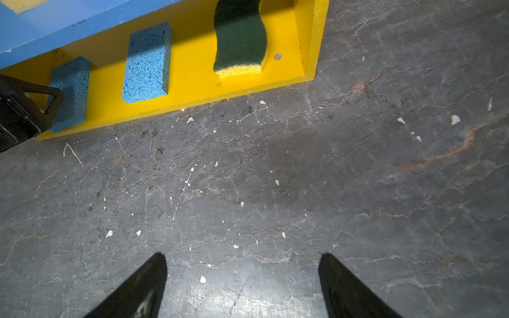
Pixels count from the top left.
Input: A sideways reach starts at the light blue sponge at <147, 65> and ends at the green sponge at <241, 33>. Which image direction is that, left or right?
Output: right
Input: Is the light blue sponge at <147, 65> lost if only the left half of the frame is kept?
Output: no
